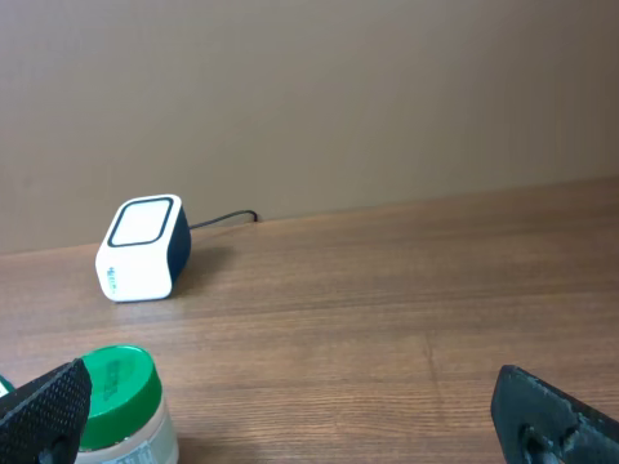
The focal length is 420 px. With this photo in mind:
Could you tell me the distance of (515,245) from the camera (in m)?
0.48

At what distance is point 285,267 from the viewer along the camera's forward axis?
1.671ft

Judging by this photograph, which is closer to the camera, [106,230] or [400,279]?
[400,279]

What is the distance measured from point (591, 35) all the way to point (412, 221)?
1.020 ft

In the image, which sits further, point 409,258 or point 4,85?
point 4,85

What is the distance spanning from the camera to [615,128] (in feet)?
1.88

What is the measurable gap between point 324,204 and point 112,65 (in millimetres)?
351

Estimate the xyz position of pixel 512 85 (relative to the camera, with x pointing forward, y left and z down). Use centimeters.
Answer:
(55.0, -26.3, -19.0)

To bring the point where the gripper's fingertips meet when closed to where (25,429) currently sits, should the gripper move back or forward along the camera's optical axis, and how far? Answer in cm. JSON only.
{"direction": "back", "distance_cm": 2.4}

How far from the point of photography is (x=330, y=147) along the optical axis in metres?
0.59

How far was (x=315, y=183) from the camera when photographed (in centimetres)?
61.7

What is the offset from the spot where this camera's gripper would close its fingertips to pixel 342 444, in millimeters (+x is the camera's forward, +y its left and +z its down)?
(188, -26, 109)

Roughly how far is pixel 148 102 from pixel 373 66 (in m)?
0.31

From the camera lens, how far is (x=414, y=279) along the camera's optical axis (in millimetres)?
448

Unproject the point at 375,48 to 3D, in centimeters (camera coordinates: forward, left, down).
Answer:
(53.4, -8.4, -23.4)

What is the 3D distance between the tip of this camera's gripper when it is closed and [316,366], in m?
0.27

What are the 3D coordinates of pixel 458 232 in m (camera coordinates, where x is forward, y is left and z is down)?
(0.523, -0.183, 0.001)

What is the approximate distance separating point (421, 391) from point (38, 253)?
642 millimetres

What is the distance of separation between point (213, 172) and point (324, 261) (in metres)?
0.23

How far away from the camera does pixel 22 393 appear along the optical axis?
7.2 cm

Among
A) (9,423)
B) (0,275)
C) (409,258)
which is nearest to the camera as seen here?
(9,423)

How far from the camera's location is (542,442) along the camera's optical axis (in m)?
0.08

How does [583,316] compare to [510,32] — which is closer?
[583,316]

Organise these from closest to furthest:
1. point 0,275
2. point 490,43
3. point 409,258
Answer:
point 409,258 < point 490,43 < point 0,275

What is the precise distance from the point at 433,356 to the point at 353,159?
0.33 metres

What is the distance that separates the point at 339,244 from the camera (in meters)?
0.54

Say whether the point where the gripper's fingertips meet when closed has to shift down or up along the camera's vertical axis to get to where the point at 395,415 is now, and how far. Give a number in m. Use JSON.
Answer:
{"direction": "down", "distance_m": 0.096}
